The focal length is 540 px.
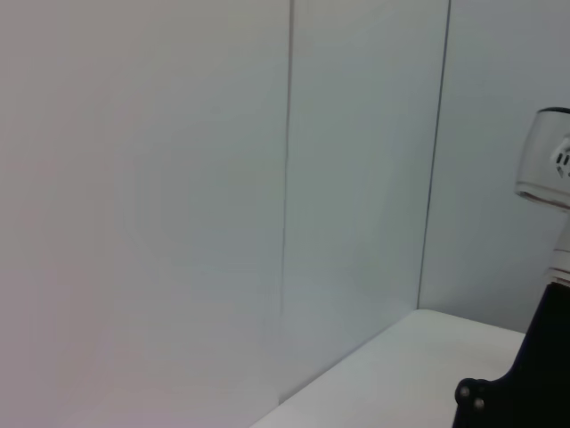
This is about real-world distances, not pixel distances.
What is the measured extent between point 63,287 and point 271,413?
32.0 cm

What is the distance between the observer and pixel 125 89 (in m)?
0.38

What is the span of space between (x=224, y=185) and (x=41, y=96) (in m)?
0.18

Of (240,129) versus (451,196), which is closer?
(240,129)

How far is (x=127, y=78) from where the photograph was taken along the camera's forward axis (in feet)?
1.24

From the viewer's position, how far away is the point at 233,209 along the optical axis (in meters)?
0.49

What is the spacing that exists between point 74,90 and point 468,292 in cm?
74.4

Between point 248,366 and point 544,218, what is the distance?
53.7 centimetres

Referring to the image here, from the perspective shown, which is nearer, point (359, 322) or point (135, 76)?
point (135, 76)

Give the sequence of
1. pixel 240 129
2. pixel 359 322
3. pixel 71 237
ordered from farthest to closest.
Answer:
pixel 359 322, pixel 240 129, pixel 71 237

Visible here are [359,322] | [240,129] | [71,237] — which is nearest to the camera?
[71,237]

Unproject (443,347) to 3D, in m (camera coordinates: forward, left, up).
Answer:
(0.790, -0.237, -0.189)

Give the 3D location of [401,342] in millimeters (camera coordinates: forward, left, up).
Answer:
(796, -179, -185)

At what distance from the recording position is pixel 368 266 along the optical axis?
749mm

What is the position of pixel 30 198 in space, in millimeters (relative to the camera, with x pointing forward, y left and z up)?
(332, 150, 11)

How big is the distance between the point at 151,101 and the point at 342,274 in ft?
1.23

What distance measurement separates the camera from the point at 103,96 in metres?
0.36

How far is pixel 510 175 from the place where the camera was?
845 mm

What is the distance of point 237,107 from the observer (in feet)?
1.57

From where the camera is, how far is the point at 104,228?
37.9 cm

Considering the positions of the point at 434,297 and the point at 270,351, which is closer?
the point at 270,351

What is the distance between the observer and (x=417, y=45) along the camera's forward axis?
0.77 metres

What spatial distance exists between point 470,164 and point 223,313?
1.783ft
